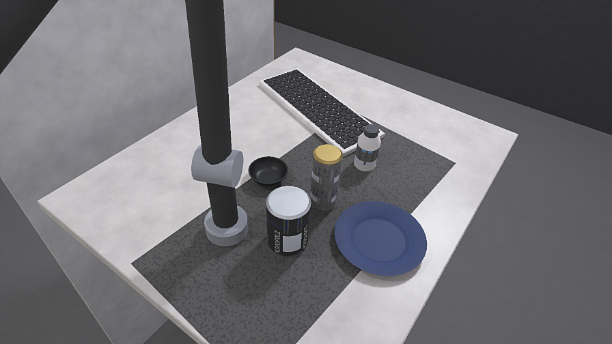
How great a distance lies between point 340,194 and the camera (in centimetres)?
83.0

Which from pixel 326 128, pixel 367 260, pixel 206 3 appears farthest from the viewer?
pixel 326 128

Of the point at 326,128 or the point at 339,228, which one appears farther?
the point at 326,128

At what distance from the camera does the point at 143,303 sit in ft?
4.554

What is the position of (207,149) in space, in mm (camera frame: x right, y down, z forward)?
(-143, -33, 591)

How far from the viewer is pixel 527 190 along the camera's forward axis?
217.1 cm

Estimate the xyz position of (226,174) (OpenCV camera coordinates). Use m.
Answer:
(-0.119, 0.004, 0.605)

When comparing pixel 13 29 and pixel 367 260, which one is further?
pixel 367 260

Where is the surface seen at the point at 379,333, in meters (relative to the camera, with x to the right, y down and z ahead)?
(0.113, 0.249, 0.623)

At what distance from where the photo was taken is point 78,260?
3.492 ft

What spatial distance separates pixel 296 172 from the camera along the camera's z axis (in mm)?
871

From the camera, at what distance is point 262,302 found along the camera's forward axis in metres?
0.650

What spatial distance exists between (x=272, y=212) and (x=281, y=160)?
0.230m

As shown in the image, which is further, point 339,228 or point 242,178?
point 242,178

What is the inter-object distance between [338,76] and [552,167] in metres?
1.766

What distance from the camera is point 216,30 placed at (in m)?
0.488

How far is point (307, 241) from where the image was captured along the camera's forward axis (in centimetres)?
72.8

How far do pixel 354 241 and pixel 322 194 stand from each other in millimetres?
104

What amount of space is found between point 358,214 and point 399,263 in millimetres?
123

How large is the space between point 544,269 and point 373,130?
145.3cm

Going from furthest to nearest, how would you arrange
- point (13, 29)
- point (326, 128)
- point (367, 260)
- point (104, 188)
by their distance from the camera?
point (326, 128) > point (104, 188) > point (367, 260) > point (13, 29)

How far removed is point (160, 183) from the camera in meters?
0.829

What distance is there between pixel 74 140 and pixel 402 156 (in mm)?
737
